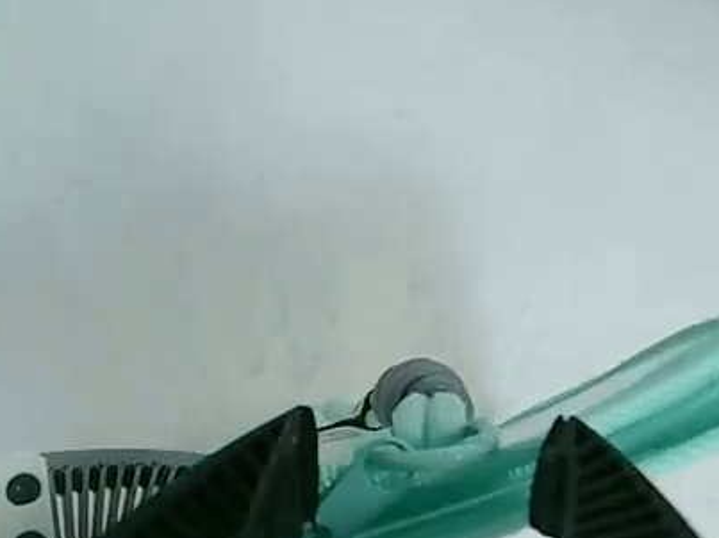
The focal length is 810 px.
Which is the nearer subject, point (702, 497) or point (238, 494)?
point (238, 494)

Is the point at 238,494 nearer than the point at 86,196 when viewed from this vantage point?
Yes

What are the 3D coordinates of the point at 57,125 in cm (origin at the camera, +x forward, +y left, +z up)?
(36.6, 13.6, 6.5)

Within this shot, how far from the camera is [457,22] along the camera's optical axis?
0.388 m

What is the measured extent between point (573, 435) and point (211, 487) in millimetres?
57

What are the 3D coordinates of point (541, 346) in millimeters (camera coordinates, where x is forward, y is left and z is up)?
(340, -76, -33)

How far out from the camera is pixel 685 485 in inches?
12.73

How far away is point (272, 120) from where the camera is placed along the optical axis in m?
0.371

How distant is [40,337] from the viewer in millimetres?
334

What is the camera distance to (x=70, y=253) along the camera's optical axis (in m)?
0.347

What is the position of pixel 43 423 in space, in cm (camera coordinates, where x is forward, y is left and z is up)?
(32.3, 12.7, -6.2)

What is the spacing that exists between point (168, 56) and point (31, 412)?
172mm

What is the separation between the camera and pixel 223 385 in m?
0.333

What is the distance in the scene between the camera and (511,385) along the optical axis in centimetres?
33.5

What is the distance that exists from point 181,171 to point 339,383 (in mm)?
119

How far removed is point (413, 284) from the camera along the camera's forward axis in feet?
1.144

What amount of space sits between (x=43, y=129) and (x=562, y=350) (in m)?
0.248

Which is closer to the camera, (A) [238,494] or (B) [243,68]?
(A) [238,494]

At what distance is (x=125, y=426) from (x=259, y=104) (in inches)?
6.13

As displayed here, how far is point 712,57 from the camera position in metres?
0.381

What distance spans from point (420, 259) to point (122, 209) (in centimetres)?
13.3
